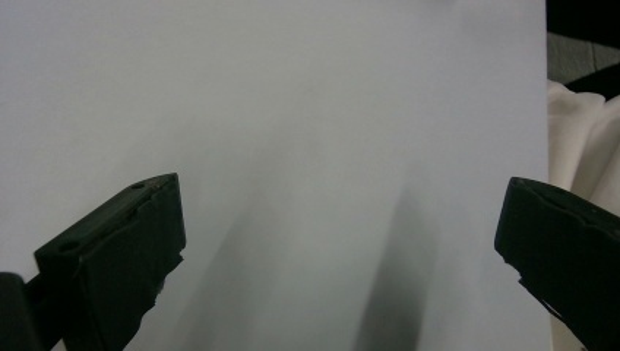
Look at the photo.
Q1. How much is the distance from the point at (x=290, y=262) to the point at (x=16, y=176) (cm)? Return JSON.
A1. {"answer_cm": 10.7}

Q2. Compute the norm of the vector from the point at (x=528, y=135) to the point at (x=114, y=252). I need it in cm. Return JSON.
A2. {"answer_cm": 19.6}

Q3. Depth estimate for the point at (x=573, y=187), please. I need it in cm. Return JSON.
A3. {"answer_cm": 19.7}

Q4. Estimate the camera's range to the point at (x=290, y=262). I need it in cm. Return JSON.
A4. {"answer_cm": 12.0}

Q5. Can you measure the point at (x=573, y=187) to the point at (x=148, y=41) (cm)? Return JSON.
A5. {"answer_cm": 26.1}

